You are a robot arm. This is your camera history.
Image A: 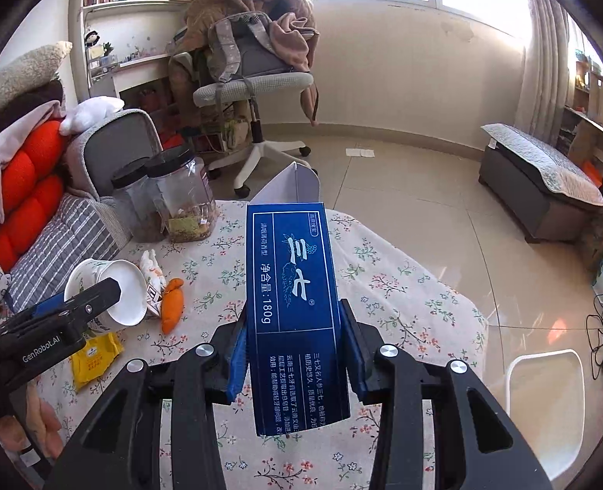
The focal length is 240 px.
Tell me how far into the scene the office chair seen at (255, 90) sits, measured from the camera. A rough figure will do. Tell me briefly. Roughly 712 mm.
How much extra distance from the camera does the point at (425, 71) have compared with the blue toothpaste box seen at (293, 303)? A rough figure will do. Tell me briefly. 970 mm, approximately.
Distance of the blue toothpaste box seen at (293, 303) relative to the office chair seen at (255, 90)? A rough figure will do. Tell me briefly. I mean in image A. They're about 855 mm apart.
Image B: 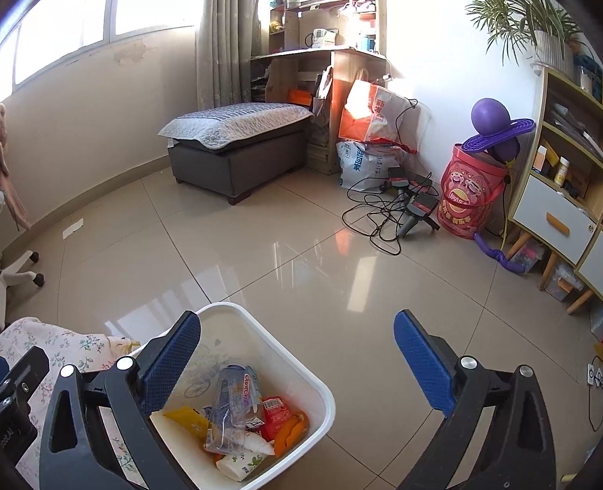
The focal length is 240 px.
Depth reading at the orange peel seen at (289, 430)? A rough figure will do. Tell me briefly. Somewhere near 292 mm.
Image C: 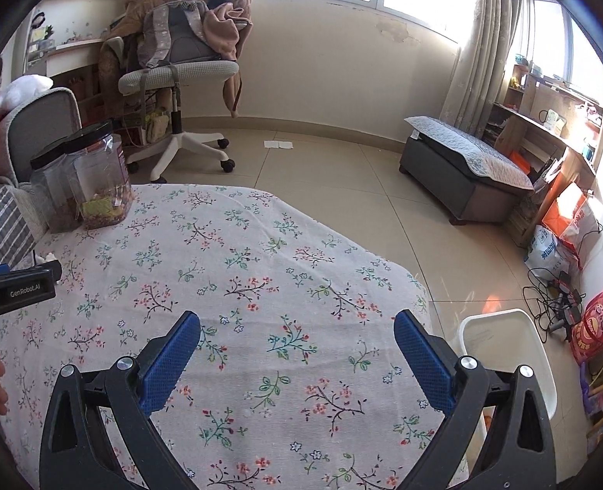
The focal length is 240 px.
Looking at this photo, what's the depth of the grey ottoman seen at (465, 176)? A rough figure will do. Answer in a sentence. The camera is 835 mm from the grey ottoman seen at (465, 176).
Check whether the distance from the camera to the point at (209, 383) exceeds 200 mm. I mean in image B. yes
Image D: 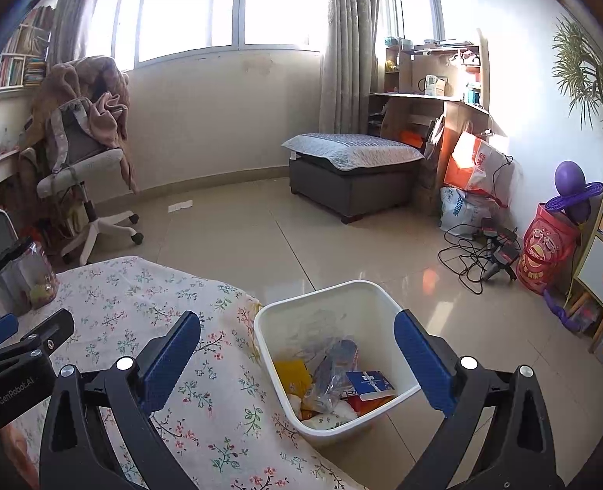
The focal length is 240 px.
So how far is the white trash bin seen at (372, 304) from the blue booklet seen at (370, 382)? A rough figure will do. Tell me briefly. approx 141 mm
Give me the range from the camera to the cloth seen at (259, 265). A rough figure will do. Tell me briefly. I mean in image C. It's 290 mm away.
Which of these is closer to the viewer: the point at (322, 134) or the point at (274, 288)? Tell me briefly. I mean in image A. I'd say the point at (274, 288).
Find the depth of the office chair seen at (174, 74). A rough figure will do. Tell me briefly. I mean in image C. Looks like 569 mm.
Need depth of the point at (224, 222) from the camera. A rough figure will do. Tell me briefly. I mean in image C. I'd estimate 339 mm.
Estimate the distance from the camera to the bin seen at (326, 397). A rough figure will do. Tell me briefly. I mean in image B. Roughly 210 mm from the viewpoint.
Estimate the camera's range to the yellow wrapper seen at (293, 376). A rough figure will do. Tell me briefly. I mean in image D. About 394 mm from the camera.
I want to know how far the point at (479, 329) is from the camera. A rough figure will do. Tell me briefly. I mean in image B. That's 524 mm.
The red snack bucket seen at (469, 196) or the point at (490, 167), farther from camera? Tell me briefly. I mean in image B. That would be the red snack bucket seen at (469, 196).
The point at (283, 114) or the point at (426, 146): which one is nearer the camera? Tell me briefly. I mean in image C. The point at (426, 146) is nearer the lens.
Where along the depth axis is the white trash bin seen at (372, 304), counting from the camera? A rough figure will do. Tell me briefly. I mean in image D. Its depth is about 404 mm.
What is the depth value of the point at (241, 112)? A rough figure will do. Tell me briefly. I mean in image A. Its depth is about 1299 mm.
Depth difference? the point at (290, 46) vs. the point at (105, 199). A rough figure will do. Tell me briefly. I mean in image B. 176 mm behind.
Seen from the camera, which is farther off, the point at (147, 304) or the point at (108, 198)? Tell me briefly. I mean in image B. The point at (108, 198) is farther.
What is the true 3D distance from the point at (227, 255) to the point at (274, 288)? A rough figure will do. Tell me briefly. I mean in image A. 296 mm
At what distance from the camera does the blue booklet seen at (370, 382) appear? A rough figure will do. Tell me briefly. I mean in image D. 354 mm or so.
